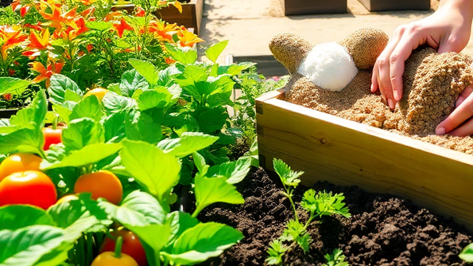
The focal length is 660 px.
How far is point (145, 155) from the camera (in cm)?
72.1
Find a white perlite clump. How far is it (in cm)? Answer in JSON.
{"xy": [328, 66], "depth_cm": 116.1}
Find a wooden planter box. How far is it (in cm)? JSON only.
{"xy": [439, 165], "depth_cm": 89.2}
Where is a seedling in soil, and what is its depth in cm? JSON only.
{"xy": [296, 224], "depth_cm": 85.3}
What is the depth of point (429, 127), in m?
1.037
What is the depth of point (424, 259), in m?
0.825
